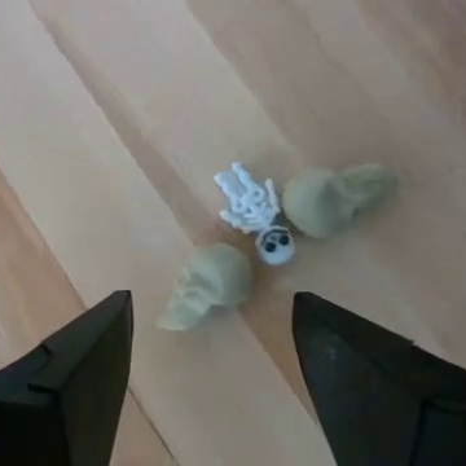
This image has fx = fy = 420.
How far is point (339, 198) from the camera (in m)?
0.120
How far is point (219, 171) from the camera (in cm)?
14.3
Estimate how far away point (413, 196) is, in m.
0.134
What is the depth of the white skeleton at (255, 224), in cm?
13.3
